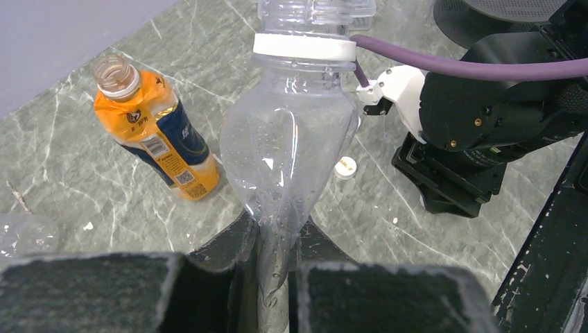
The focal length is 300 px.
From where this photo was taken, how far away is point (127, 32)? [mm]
555 millimetres
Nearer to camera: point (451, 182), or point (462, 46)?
Point (451, 182)
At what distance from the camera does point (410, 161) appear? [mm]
288 millimetres
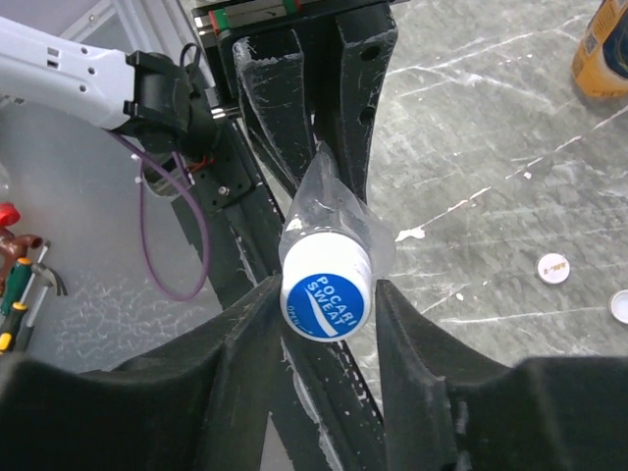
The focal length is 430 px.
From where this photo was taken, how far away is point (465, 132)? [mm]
447 millimetres
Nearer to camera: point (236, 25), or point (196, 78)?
Point (236, 25)
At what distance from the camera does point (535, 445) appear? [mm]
29 millimetres
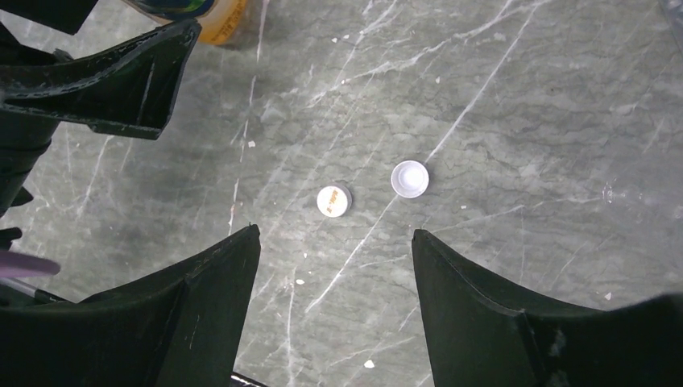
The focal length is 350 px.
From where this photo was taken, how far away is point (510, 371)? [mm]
60 millimetres
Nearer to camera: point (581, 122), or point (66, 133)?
Point (581, 122)
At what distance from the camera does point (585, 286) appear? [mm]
284 millimetres
